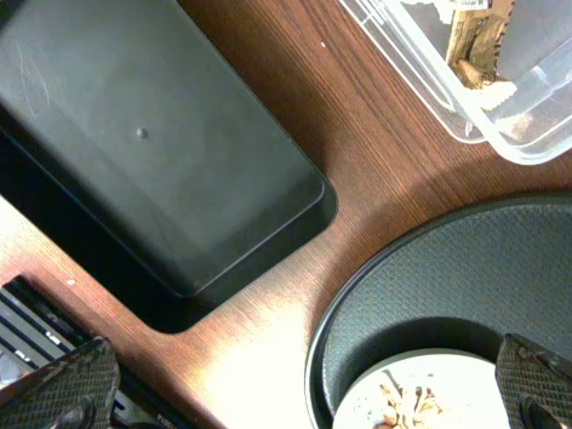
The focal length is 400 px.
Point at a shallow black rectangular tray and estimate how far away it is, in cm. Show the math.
Pixel: (137, 153)
Edges: (35, 224), (203, 36)
Apparent span = sqrt((203 - 35)^2 + (224 - 36)^2) = 252 px
Actual span ≈ 18.4 cm
Distance from the camera = focal length * actual span / apparent span = 400 * 18.4 / 252 = 29.2 cm
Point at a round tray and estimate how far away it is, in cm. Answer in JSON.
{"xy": [564, 270], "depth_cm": 32.0}
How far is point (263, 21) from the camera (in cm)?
26.8
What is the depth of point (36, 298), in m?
0.35
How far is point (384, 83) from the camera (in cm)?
27.8
